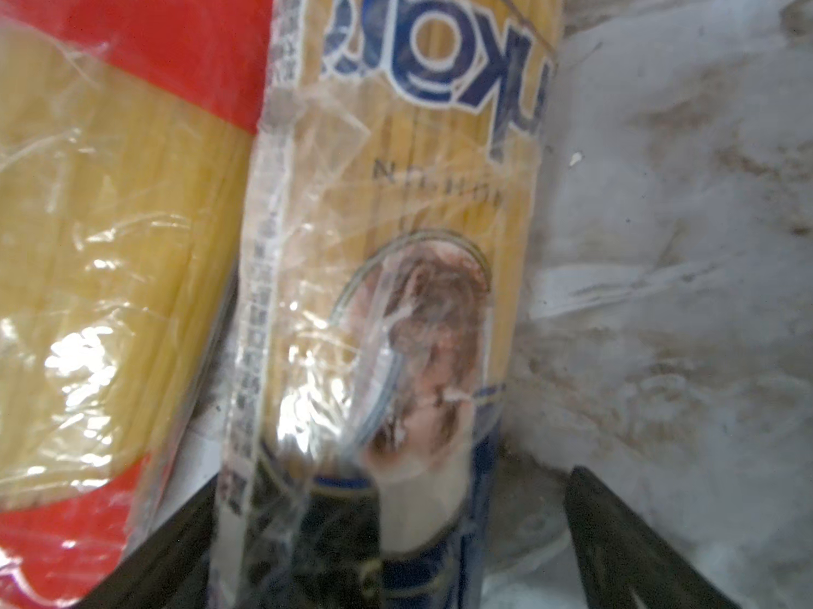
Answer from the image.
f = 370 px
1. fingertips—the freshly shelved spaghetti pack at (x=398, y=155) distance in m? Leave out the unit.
0.077
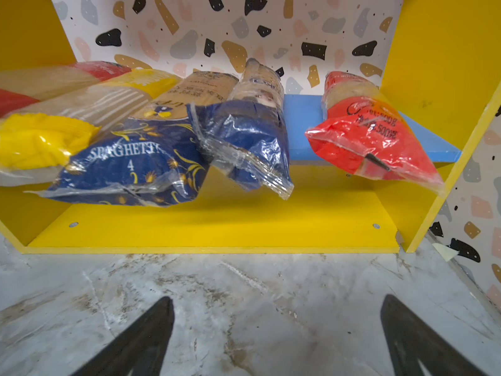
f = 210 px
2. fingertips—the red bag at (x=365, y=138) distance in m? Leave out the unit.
0.111
